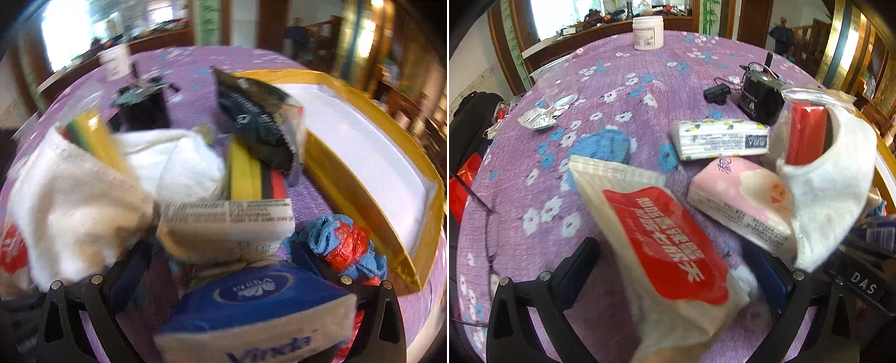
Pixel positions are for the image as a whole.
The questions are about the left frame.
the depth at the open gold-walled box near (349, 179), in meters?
0.099 meters

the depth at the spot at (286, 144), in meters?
0.101 meters

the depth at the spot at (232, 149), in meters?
0.139 meters

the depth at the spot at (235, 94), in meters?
0.135 meters

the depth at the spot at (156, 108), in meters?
0.142 meters

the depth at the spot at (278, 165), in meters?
0.118 meters

